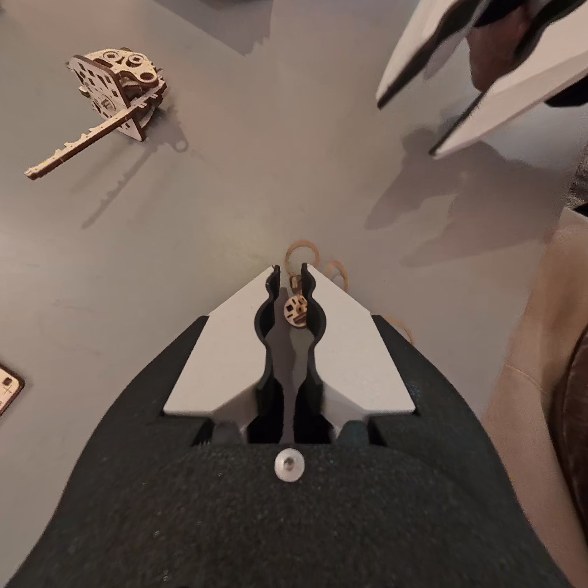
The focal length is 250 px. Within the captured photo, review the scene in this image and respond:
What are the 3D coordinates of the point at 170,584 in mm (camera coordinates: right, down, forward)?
(-18, 43, 37)

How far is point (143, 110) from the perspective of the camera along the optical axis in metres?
0.174

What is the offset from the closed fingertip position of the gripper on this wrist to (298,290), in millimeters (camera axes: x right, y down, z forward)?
(3, 12, 18)

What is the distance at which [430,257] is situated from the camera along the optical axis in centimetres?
17.9

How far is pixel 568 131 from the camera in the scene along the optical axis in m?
0.206

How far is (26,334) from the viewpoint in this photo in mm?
159

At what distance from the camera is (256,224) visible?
7.10 inches

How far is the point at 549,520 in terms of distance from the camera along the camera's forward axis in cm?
15.0

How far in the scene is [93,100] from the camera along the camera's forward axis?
0.574 ft

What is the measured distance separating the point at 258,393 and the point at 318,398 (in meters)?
0.018

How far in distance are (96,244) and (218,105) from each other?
0.144 meters

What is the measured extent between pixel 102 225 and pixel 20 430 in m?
0.136

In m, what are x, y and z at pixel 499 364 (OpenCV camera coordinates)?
(0.137, 0.047, 0.165)

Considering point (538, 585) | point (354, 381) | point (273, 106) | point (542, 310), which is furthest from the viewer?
point (273, 106)

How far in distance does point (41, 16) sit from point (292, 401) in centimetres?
38.2

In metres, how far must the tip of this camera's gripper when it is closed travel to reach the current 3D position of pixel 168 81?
0.199

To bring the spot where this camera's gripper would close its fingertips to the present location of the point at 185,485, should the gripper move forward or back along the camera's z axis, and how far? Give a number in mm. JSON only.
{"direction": "back", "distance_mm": 106}

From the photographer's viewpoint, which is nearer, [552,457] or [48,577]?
[48,577]

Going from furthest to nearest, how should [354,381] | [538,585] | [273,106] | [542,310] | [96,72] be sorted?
[273,106], [542,310], [96,72], [354,381], [538,585]

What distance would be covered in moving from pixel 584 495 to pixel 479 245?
6.69 inches

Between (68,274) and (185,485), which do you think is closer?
(185,485)

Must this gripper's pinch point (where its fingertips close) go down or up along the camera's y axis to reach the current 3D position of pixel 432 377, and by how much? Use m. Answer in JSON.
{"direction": "down", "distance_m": 0.039}

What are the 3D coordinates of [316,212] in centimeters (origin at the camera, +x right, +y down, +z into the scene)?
(1.7, -6.1, 18.4)

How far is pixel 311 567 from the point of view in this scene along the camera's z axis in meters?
0.038

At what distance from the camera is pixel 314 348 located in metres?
0.082

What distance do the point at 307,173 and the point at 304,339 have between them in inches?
4.98

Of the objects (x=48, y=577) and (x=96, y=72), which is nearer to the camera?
(x=48, y=577)
